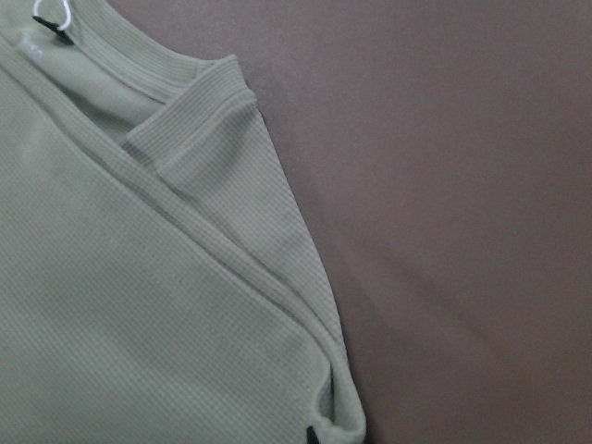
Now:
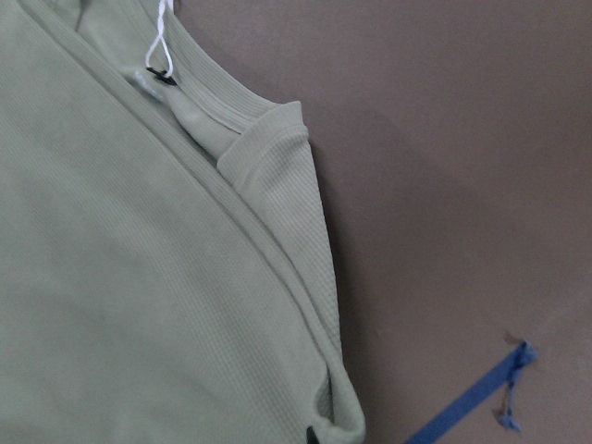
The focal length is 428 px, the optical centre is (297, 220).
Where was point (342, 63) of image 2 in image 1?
[383, 86]
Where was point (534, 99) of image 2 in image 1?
out of view
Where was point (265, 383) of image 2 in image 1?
out of view
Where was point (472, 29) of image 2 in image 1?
[554, 45]
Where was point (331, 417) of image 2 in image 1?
moved
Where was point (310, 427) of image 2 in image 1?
moved
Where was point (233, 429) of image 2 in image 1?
out of view
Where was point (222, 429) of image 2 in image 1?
out of view
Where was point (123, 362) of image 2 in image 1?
out of view
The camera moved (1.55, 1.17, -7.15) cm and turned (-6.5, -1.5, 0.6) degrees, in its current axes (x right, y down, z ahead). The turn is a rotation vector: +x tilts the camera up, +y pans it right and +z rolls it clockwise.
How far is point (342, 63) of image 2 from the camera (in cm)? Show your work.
Match in image 1: (383, 86)
Lens distortion: small
Corrected for the turn = (383, 86) rotated by (6.5, 1.5, -0.6) degrees = (397, 28)
Shift in x = 397 - 342 = 55 px
Pixels from centre = 397 - 297 = 100 px
Depth = (focal length × move right - pixels from centre × move ahead) / shift = (428 × 1.55 - 100 × (-7.15)) / 55 = (663.4 - (-715)) / 55 = 1378.4 / 55 = 25.1 cm
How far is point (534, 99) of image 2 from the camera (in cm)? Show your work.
Match in image 1: out of view, so can't triangulate
Estimated depth ≈ 23.4 cm
